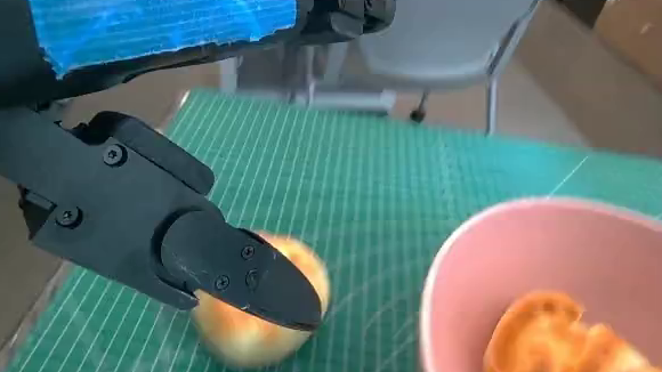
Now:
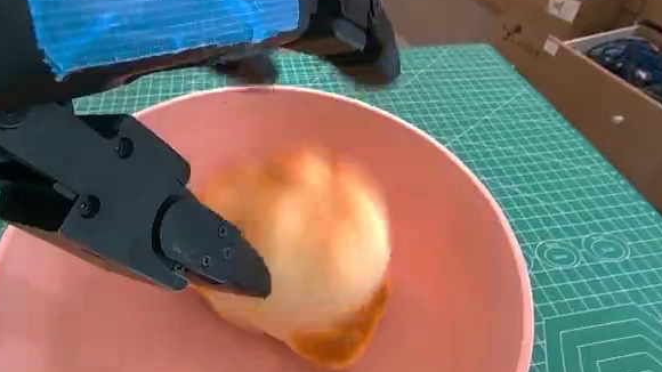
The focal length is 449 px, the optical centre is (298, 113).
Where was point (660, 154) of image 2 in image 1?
out of view
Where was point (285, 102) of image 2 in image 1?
[617, 232]
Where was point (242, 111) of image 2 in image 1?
[571, 231]
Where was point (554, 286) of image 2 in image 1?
out of view
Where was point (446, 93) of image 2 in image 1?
out of view
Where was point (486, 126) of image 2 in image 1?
out of view
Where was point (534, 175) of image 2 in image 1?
out of view
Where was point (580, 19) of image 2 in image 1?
out of view
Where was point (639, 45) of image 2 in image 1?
out of view
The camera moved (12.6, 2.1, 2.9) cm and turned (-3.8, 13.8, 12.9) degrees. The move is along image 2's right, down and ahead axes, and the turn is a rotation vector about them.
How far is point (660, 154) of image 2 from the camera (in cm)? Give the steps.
Same point in image 1: out of view, so can't triangulate
Depth by eye ≈ 120.6 cm
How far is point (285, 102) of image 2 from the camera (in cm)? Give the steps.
Same point in image 1: (617, 232)
Lens distortion: small
Corrected for the turn = (617, 232) rotated by (3.8, -13.8, -12.9) degrees = (486, 135)
Disparity in x = 486 − 285 = 201 px
Pixels from centre = 486 − 298 = 188 px
Depth = (focal length × move right − pixels from centre × move ahead) / disparity = (449 × 12.6 − 188 × 2.9) / 201 = (5657.4 − 545.2) / 201 = 5112.2 / 201 = 25.4 cm
